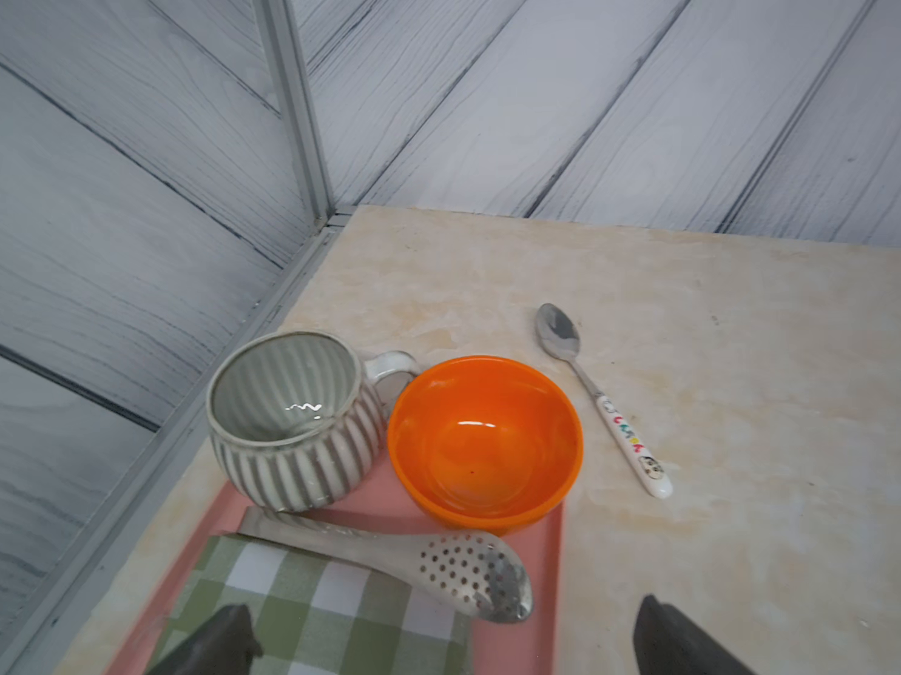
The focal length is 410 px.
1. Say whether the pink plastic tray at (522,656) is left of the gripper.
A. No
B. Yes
A.
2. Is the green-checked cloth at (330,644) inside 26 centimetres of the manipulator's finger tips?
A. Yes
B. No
A.
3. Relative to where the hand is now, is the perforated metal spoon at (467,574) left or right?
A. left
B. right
B.
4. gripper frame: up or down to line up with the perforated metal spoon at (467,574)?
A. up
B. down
B.
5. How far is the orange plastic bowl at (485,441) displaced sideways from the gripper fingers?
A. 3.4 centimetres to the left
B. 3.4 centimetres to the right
B.
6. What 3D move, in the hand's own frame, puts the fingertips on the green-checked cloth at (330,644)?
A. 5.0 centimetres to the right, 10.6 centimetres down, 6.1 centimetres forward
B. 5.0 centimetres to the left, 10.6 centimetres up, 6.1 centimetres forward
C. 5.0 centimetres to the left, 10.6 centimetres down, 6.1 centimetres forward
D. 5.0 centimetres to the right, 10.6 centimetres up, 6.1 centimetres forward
C.
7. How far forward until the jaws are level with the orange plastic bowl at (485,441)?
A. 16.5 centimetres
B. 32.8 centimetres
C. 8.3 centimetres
A.
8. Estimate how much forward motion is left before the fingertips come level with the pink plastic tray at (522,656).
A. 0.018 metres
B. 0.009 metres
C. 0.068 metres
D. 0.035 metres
C.
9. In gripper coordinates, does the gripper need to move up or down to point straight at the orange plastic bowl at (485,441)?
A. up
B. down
B.
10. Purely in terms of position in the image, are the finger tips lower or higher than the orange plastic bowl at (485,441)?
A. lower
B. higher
A.
